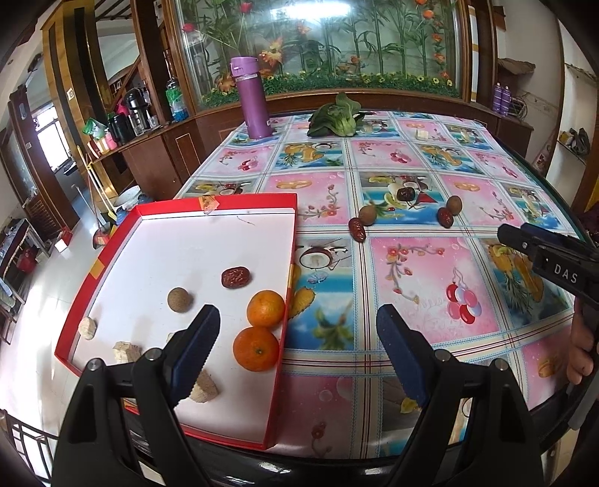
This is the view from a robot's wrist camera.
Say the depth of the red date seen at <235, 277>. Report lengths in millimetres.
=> 207 mm
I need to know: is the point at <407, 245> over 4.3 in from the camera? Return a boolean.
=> True
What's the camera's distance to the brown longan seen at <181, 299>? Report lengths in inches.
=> 7.4 in
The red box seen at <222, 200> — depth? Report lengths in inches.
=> 11.4 in
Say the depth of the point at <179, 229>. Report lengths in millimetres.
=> 289 mm
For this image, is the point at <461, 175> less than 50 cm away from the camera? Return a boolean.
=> True
